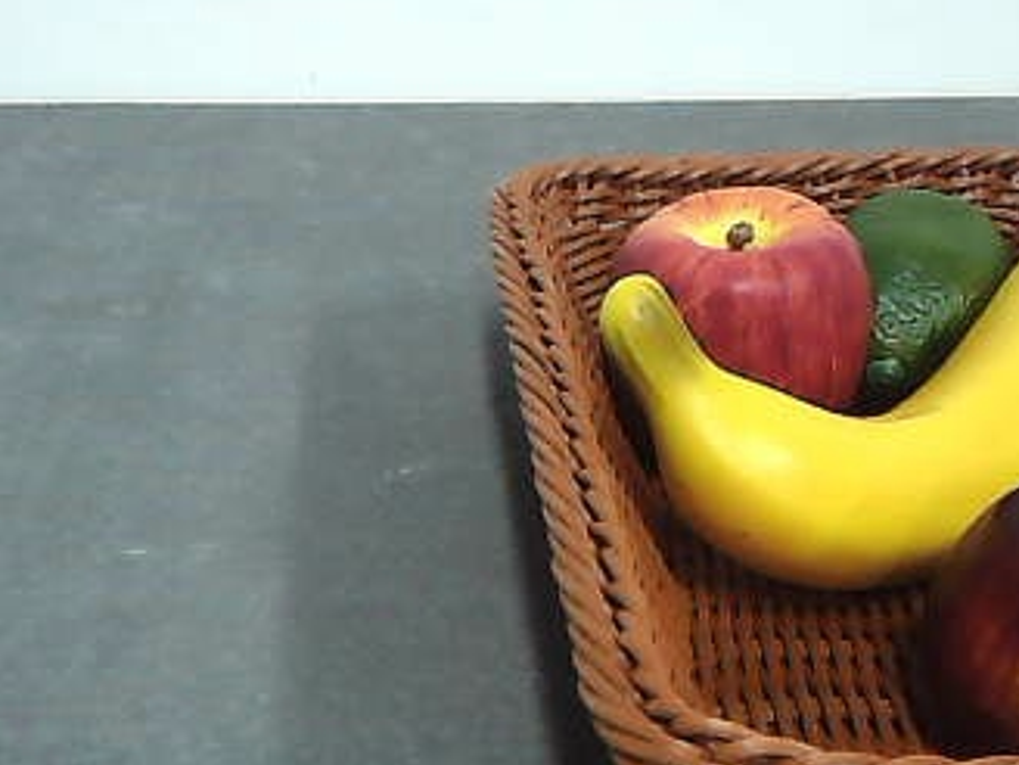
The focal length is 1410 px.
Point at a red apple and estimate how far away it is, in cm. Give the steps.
Position in the image: (765, 278)
Endpoints: (630, 231), (871, 323)
Apparent span = sqrt((871 - 630)**2 + (323 - 231)**2) = 258 px
Physical span ~ 6.5 cm
Depth = focal length * physical span / apparent span = 1410 * 6.5 / 258 = 35.5 cm
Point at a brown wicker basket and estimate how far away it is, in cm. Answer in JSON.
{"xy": [744, 691], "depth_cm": 30.8}
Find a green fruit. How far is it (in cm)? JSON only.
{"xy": [936, 256], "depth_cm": 38.8}
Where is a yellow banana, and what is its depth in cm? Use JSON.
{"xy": [821, 496], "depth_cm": 30.4}
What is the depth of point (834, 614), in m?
0.332
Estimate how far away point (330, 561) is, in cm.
36.4
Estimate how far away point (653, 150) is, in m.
0.645
